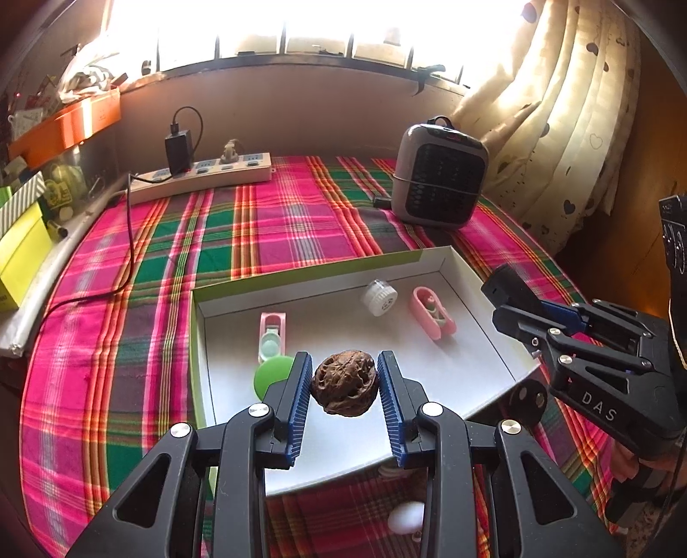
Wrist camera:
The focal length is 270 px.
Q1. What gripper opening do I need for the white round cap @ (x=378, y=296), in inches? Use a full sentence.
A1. Side to side, the width of the white round cap @ (x=378, y=296) is about 1.0 inches.

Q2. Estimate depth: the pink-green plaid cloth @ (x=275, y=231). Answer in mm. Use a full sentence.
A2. The range from the camera to the pink-green plaid cloth @ (x=275, y=231) is 285 millimeters.

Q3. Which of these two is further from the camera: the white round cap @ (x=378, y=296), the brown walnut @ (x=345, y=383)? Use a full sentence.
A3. When the white round cap @ (x=378, y=296) and the brown walnut @ (x=345, y=383) are compared by camera distance, the farther is the white round cap.

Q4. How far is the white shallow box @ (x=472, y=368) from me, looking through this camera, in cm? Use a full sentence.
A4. From the viewpoint of this photo, the white shallow box @ (x=472, y=368) is 19.5 centimeters away.

